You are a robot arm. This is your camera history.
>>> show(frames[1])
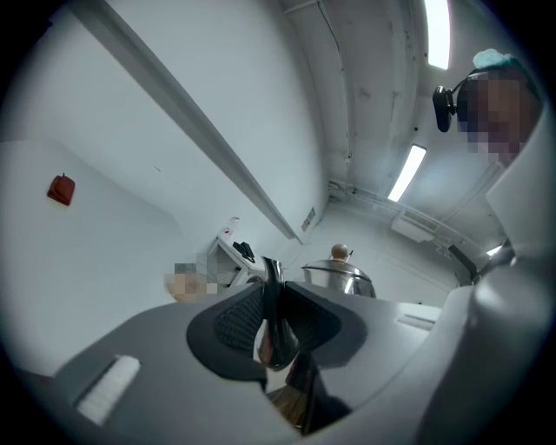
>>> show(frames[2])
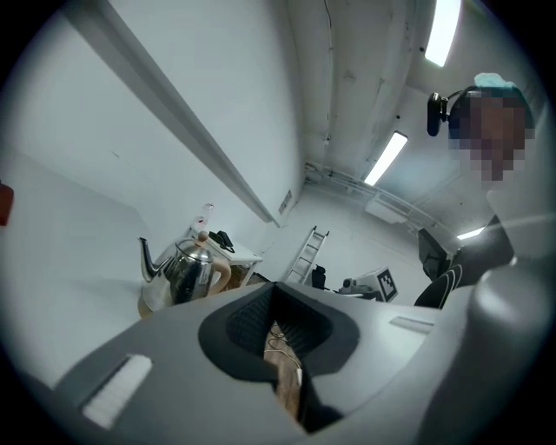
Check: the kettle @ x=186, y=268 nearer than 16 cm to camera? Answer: No
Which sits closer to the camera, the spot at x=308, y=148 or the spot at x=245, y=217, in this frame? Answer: Closer: the spot at x=245, y=217
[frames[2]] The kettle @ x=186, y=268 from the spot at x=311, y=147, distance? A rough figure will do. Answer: About 283 cm.
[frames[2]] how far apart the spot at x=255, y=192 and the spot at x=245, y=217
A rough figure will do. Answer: Around 51 cm.
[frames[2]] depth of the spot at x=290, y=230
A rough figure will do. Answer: 341 cm.
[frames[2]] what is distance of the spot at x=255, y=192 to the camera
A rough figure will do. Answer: It's 170 cm away.
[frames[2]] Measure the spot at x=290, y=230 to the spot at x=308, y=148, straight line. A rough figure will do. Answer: roughly 202 cm
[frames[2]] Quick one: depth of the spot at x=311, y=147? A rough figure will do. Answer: Looks like 240 cm.
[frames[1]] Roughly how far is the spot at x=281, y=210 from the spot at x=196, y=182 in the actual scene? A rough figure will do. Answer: roughly 120 cm
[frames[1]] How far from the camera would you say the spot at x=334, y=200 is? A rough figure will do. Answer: 359 cm from the camera.
